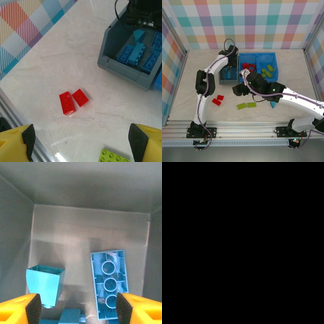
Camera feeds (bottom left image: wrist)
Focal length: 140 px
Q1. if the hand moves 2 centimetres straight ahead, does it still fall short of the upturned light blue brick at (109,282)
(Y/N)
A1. Y

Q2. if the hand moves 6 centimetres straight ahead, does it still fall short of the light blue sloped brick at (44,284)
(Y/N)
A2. N

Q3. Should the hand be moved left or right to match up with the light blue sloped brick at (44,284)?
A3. left

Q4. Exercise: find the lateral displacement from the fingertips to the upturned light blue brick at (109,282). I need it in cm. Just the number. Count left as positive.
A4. -3.1

